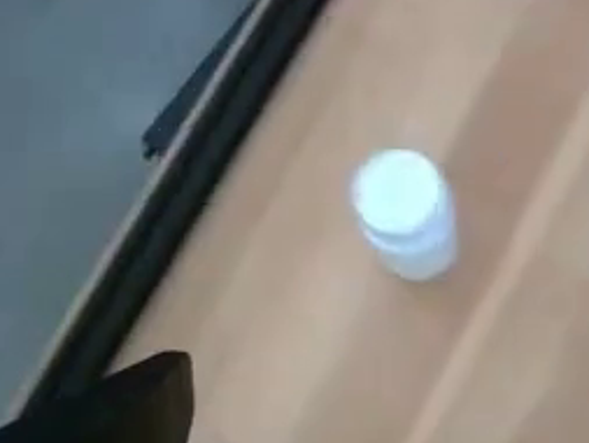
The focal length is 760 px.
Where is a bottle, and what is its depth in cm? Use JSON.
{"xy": [401, 192], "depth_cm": 30.1}
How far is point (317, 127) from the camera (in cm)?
39.4
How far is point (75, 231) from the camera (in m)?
1.40
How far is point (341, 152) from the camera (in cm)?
38.8
